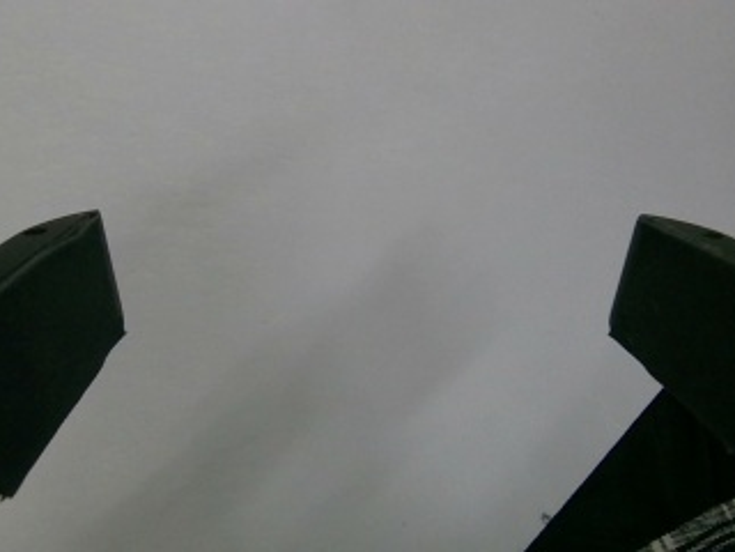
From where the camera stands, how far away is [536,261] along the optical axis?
0.614 ft

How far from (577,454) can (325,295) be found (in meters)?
0.094

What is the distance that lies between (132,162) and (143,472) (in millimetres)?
110

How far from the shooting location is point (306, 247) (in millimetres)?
176

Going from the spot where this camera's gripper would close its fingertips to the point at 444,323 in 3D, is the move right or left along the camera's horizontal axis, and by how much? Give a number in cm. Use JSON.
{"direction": "right", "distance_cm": 2.8}

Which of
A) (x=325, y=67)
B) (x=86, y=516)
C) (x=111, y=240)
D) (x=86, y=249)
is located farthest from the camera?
(x=325, y=67)

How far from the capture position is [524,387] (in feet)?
0.543

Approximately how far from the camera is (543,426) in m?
0.161

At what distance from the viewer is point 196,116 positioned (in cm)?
19.4

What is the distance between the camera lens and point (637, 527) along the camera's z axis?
0.502ft

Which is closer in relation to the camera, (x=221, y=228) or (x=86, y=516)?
(x=86, y=516)

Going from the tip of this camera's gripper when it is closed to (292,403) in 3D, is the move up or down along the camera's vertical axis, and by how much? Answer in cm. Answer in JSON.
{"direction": "down", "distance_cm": 4.4}

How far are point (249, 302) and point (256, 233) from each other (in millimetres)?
26

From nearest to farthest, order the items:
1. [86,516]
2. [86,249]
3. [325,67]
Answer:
[86,249] < [86,516] < [325,67]

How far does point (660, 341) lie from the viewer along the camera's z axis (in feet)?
0.284

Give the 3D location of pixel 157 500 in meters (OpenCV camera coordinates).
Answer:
(-0.058, 0.062, 0.135)

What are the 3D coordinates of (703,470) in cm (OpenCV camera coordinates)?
(10.6, 6.2, 16.3)

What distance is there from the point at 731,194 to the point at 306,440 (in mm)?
200

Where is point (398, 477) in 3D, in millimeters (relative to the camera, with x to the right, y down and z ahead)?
(9, 59, 147)

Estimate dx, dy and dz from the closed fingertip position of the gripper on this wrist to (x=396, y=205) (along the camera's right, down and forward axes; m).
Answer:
(0.012, -0.022, 0.081)

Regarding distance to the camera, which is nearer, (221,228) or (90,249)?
(90,249)

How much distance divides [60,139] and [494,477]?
19.3cm

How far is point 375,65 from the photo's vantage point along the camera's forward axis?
0.720 ft

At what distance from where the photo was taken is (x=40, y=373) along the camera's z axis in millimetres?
66

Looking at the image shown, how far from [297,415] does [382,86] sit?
14.2 cm

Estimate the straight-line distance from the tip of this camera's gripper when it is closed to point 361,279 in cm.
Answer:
6.6
